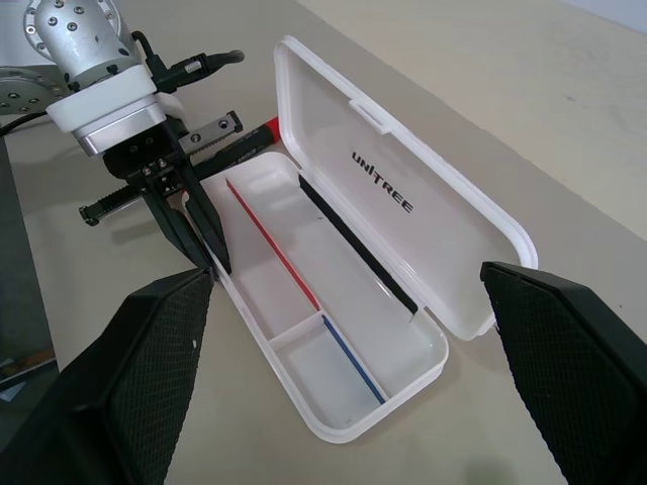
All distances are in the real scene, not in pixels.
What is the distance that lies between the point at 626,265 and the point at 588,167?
0.11 m

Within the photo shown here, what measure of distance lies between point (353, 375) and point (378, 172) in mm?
119

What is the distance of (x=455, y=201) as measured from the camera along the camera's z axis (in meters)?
0.19

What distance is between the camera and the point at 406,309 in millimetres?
252

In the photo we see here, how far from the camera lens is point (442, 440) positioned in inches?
8.08

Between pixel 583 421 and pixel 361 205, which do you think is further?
pixel 361 205

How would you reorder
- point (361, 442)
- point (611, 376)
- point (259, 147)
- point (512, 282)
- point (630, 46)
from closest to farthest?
1. point (611, 376)
2. point (512, 282)
3. point (361, 442)
4. point (259, 147)
5. point (630, 46)

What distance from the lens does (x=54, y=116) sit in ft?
0.61

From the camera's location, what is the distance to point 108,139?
0.637ft

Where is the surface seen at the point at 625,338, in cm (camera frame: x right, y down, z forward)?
(4.9, 1.6, 6.3)

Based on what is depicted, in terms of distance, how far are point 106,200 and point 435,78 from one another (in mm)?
352

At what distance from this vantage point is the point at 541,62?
17.98 inches

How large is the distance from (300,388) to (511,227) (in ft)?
0.45

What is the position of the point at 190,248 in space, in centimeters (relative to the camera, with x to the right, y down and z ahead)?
(-8.2, 0.4, 25.7)

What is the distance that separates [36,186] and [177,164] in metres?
0.13

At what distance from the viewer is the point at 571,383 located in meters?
0.07

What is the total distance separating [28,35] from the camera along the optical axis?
0.764 feet

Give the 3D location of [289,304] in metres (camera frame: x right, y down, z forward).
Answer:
(-0.018, 0.039, 0.249)

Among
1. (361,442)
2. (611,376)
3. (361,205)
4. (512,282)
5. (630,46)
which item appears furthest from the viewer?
(630,46)

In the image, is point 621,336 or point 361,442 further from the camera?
point 361,442

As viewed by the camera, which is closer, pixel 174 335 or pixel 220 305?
pixel 174 335

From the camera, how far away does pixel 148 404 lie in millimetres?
65

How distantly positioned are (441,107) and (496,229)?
0.26 meters
